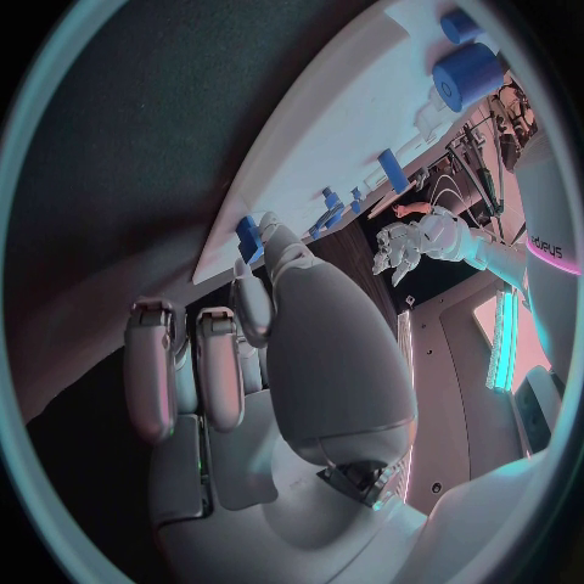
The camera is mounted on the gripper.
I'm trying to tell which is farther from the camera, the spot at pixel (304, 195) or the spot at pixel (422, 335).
spot at pixel (422, 335)
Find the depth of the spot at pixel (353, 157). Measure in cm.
10.3
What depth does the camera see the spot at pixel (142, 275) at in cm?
9.1
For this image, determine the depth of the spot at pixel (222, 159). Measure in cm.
6.6
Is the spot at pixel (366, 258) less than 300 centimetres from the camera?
yes
